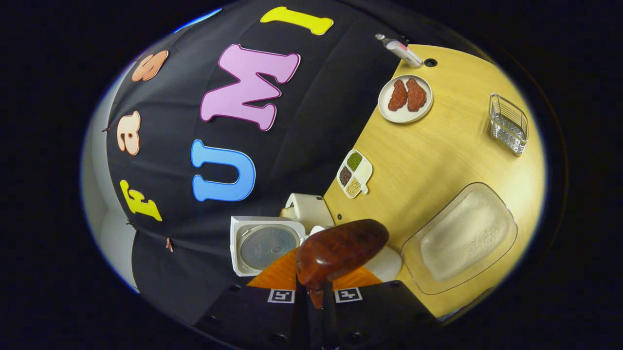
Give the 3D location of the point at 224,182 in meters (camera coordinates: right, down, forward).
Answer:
(-0.384, 0.018, 0.608)

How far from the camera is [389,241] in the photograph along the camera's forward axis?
1.205 ft

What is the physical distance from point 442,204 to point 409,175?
0.431ft

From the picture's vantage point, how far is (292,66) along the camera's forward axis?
16.58 inches

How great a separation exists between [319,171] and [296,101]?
365mm

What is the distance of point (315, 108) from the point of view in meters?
0.547

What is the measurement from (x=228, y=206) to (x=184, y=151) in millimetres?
356

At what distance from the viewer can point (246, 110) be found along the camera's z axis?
48.2cm

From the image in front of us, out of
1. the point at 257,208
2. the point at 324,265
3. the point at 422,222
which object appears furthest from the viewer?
the point at 257,208

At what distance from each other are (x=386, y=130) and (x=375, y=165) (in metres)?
0.137

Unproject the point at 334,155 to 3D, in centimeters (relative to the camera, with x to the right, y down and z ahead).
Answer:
(10.1, -12.1, 69.4)

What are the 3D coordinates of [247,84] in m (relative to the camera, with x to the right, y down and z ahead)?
(-0.232, -0.380, 0.423)

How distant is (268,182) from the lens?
2.224 feet

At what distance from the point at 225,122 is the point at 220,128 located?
0.032m

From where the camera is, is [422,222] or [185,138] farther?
[185,138]

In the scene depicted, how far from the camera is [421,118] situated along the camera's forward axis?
319 millimetres

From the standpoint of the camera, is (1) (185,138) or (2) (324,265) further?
(1) (185,138)

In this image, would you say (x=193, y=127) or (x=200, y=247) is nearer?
(x=193, y=127)

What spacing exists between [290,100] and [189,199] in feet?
2.184

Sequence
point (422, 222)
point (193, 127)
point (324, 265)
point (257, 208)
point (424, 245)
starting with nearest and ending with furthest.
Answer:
point (324, 265) → point (424, 245) → point (422, 222) → point (193, 127) → point (257, 208)

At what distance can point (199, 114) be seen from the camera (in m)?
0.428

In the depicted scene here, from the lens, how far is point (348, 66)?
46.0cm

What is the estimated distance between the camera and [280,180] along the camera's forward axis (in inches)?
27.18
